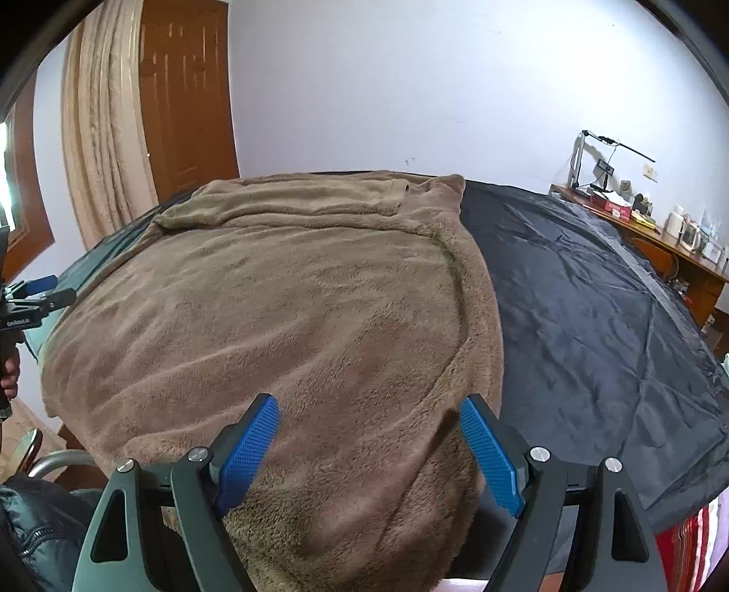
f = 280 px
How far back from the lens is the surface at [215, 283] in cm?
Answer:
21.4 cm
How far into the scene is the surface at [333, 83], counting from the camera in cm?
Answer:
119.0 cm
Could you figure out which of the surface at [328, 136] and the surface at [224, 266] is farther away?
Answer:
the surface at [328, 136]
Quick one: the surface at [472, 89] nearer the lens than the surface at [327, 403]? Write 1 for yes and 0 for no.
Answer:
0
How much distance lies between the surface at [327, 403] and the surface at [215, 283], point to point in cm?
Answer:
15.8 cm
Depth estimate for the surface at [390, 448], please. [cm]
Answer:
10.6 cm
